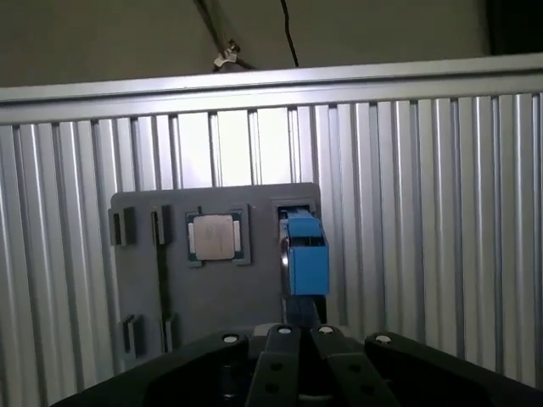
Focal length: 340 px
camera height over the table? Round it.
Roughly 0.33 m

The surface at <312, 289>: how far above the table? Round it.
Roughly 0.16 m

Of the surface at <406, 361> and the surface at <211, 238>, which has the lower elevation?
The surface at <211, 238>

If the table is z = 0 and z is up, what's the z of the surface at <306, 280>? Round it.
Roughly 0.16 m

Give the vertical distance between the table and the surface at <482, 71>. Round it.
Roughly 0.00 m

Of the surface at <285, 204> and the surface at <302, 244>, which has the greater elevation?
The surface at <302, 244>

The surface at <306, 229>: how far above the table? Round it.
Roughly 0.16 m

